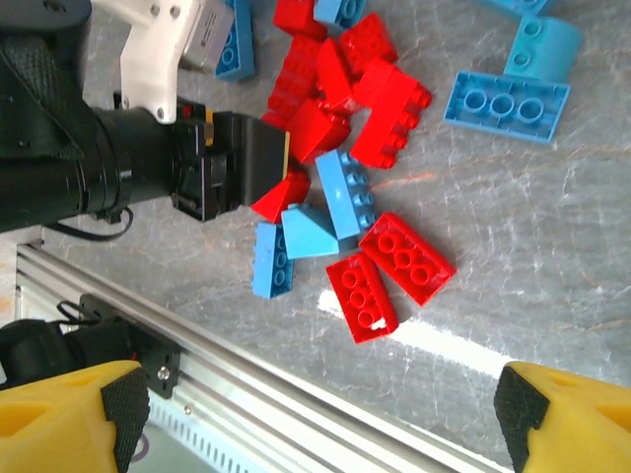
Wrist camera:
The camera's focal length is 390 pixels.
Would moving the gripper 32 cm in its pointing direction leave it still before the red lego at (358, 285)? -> No.
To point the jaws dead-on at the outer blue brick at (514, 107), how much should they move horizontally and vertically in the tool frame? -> Right: 12 cm; up: 4 cm.
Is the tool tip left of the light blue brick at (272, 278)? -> No.
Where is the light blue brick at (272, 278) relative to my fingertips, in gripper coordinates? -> Left: 4 cm; down: 11 cm; forward: 21 cm.
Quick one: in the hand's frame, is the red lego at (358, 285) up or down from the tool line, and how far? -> Down: 9 cm.
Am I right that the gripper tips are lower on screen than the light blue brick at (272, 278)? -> Yes.
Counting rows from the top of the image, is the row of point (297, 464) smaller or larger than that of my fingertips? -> Larger.
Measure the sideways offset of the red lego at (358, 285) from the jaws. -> Right: 3 cm.
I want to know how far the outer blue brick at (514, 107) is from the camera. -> 23 cm.
